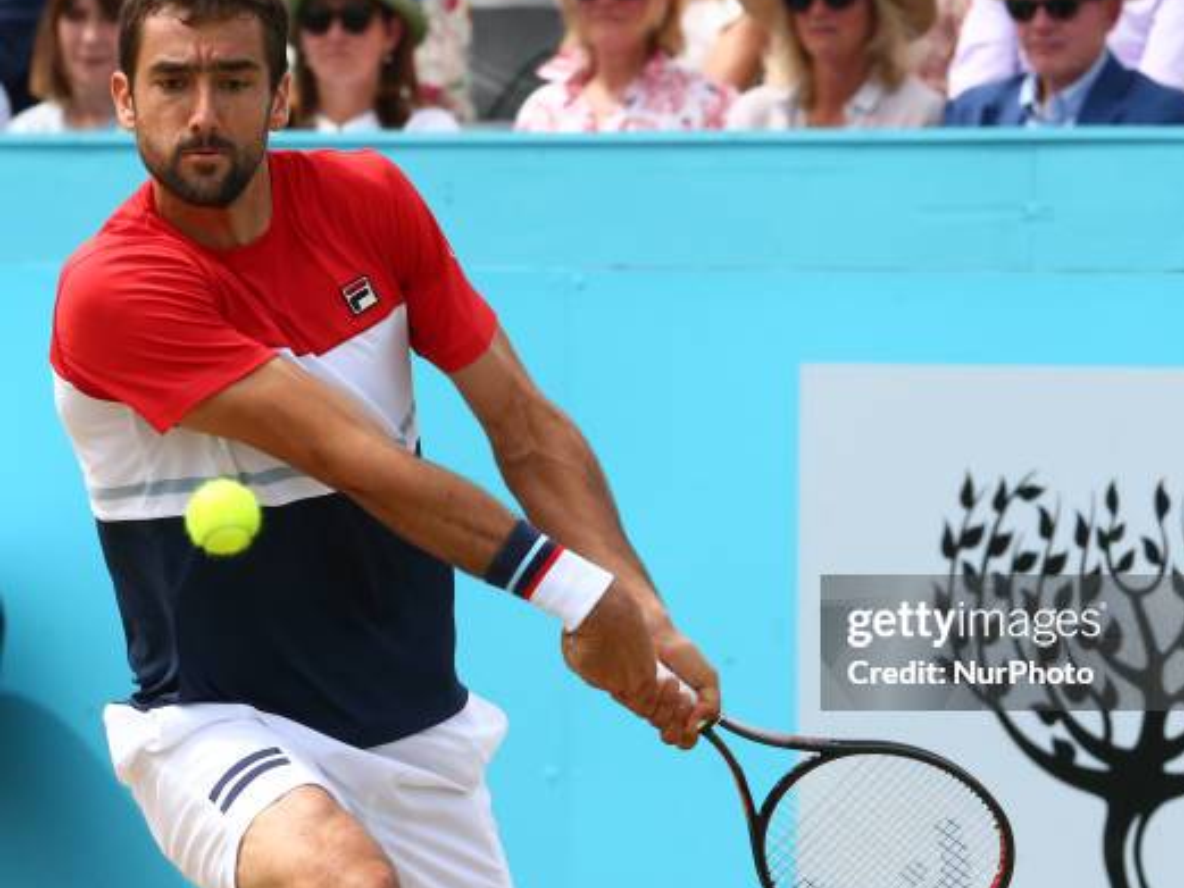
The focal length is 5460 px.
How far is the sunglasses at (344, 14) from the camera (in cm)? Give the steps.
Edge pixels: (296, 14), (378, 14)
Real size ≈ 20.7 cm
Apparent size = 378 - 296 = 82 px
Distance = focal length * real size / apparent size = 5460 * 20.7 / 82 = 1378.3 cm
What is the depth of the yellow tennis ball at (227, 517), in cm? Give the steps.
Edge pixels: (183, 517), (262, 517)
Real size ≈ 12.3 cm
Apparent size = 262 - 183 = 79 px
Distance = focal length * real size / apparent size = 5460 * 12.3 / 79 = 850.1 cm
